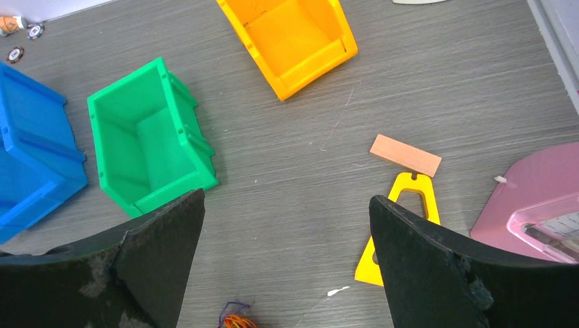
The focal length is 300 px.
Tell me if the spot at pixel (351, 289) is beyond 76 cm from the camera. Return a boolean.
false

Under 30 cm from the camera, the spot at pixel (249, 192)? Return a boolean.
false

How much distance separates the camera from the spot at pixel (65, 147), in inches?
roughly 17.3 in

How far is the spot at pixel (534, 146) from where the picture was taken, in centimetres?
roughly 31.8 cm

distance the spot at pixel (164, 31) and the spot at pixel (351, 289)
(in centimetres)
roughly 50.8 cm

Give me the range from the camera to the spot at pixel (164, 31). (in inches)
roughly 20.3 in

